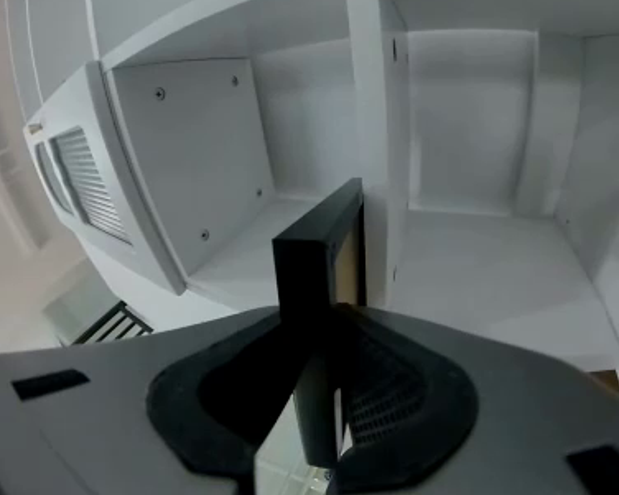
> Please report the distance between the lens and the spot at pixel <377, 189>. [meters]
0.132 metres
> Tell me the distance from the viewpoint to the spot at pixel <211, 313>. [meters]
1.060 metres
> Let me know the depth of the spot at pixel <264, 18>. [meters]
0.132 metres
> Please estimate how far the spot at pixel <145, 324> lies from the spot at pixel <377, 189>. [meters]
2.927 metres
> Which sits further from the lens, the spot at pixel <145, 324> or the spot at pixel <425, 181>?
The spot at pixel <145, 324>
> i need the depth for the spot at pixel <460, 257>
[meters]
0.279 metres
